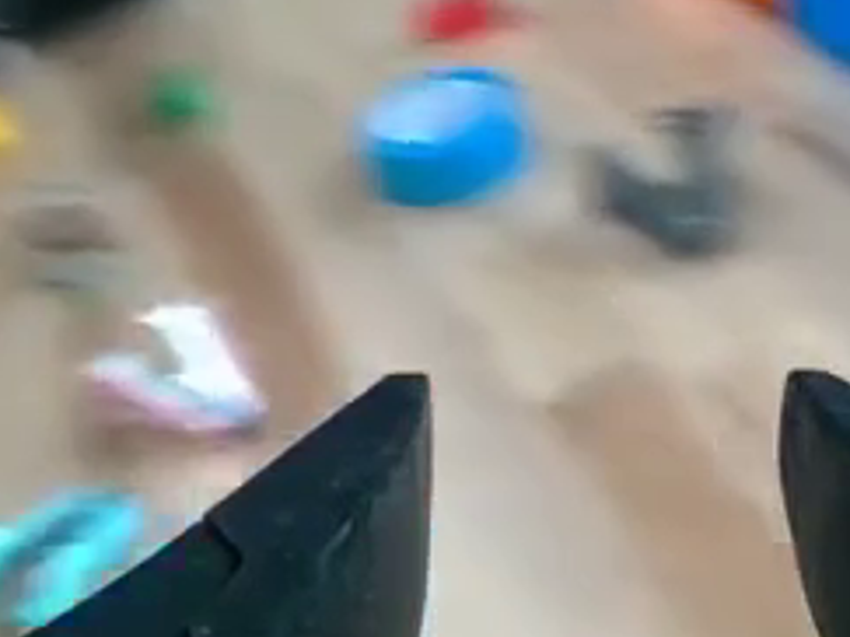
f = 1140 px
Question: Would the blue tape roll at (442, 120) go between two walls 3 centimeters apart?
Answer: No.

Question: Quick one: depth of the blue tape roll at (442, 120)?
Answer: 43.6 centimeters.

